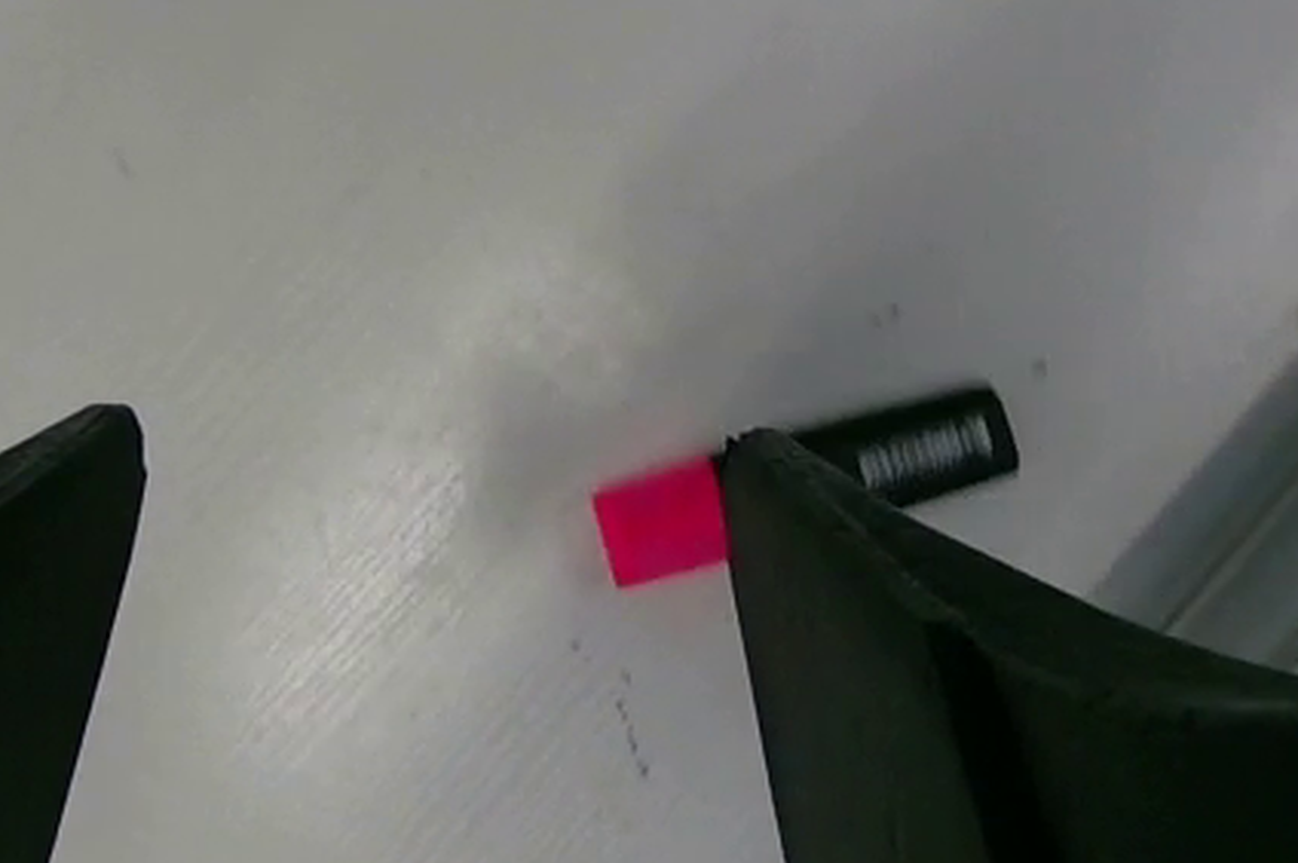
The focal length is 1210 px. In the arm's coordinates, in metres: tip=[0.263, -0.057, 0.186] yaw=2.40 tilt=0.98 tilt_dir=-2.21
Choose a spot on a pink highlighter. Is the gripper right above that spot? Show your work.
Pink highlighter: pixel (659, 521)
Going straight down, the gripper lands at: (551, 432)
Error right in the image ≈ 0.028 m
Error up in the image ≈ -0.022 m
Image right, in the arm's axes = (cos(yaw), sin(yaw)) = (cos(2.40), sin(2.40)) = (-0.737, 0.675)
Image up, in the arm's axes = (-sin(yaw), cos(yaw)) = (-0.675, -0.737)
Move = error right × image right + error up × image up = 0.028 × (-0.737, 0.675) + (-0.022) × (-0.675, -0.737) = (-0.006, 0.035) m
Goal = tip + move = (0.263, -0.057) + (-0.006, 0.035) = (0.257, -0.022) m
Distance to move = √((-0.006)² + 0.035²) = 0.036 m
Lined up (within 0.02 m)? 0.036 ≥ 0.02, so no
